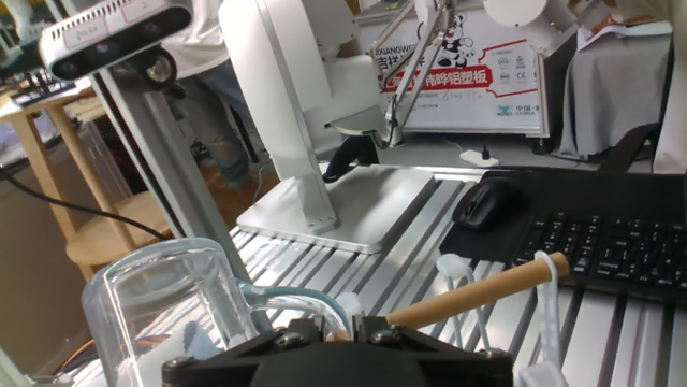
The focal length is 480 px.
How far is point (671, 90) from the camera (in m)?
0.937
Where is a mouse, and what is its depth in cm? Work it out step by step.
Location: (490, 199)
Endpoints: (471, 189), (502, 220)
Apparent size = √((502 − 471)² + (220 − 189)²) = 44 px
Real size ≈ 5.7 cm
Depth = focal length × real size ÷ apparent size = 480 × 5.7 ÷ 44 = 62.2 cm
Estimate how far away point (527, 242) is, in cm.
56.3
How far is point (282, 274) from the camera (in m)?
0.668
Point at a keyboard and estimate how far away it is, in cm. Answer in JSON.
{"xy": [626, 253], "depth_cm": 50.7}
